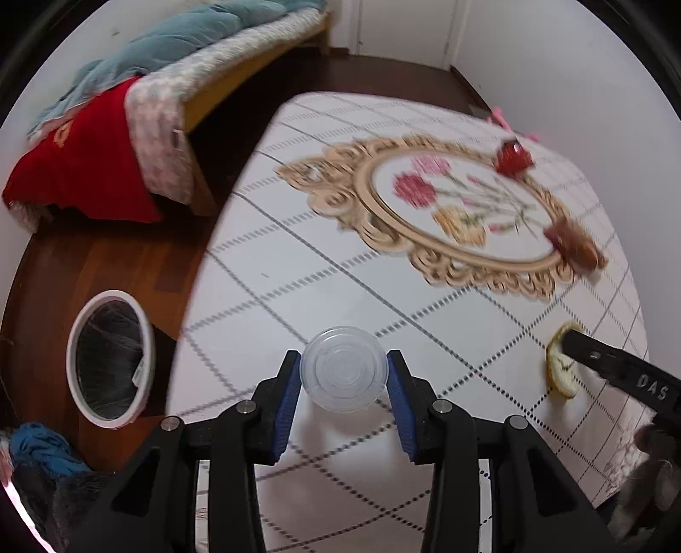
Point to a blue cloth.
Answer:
[38,447]

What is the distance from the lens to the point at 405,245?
204mm

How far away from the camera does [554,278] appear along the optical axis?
200 mm

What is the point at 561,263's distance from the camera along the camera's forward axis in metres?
0.209

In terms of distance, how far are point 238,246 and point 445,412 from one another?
0.618 feet

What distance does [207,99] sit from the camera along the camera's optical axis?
493 mm

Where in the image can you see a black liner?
(110, 360)

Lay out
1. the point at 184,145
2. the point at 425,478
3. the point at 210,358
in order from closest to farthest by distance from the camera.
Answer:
the point at 425,478
the point at 210,358
the point at 184,145

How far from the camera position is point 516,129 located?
0.917 m

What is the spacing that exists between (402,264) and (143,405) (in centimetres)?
41.5

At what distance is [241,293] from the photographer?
0.181m

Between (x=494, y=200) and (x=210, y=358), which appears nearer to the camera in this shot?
(x=210, y=358)

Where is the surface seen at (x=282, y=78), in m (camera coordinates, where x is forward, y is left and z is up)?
(1.277, 0.403, 1.393)

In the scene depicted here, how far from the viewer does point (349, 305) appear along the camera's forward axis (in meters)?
0.181

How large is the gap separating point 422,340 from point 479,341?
0.046 metres

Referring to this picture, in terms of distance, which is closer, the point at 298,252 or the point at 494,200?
the point at 298,252

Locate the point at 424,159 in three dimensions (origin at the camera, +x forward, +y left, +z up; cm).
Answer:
(25.6, -9.1, 14.5)

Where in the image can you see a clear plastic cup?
[344, 368]

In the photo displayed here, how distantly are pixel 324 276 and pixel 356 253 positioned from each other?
1.24 inches

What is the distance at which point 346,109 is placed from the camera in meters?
0.301
